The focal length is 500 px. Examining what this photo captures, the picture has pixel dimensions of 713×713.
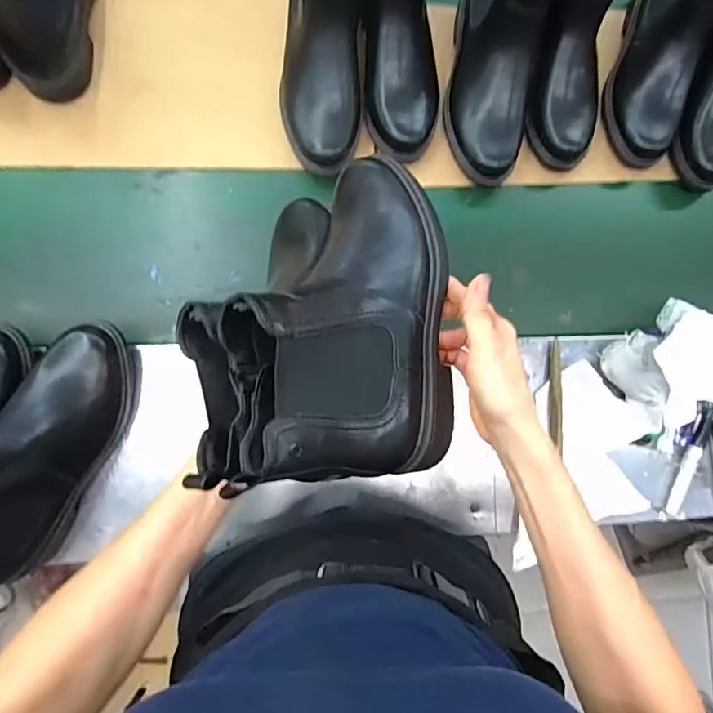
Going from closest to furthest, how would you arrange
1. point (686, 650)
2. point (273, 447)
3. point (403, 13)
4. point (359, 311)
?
point (273, 447), point (359, 311), point (403, 13), point (686, 650)

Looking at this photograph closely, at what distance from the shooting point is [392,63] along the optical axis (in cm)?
57.6

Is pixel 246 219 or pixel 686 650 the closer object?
pixel 246 219

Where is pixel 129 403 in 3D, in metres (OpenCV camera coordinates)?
(-0.240, 0.049, 0.567)

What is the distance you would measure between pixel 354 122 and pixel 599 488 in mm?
540

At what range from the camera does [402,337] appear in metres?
0.377

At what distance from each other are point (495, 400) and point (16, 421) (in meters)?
0.444

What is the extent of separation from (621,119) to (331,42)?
39.9cm

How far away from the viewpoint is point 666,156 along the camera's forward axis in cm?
64.3

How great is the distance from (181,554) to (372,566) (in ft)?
0.463

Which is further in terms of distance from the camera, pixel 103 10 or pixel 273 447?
pixel 103 10

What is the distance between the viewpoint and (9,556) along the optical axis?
0.495 meters

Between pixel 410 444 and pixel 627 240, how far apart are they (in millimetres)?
520

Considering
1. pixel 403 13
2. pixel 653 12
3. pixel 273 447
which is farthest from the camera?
pixel 653 12

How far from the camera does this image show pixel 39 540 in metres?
0.520

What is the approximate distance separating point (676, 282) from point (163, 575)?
0.717 metres

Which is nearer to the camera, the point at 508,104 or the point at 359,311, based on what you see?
the point at 359,311

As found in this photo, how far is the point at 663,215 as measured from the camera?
67.4cm

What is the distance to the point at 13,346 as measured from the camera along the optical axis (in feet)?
1.802

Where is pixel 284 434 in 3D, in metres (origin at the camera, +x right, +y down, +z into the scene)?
(-0.043, 0.048, 0.324)

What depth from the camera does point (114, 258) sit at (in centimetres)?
62.4

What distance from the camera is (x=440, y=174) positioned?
63.0 centimetres

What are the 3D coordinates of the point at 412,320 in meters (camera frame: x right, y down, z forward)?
(0.045, -0.028, 0.385)
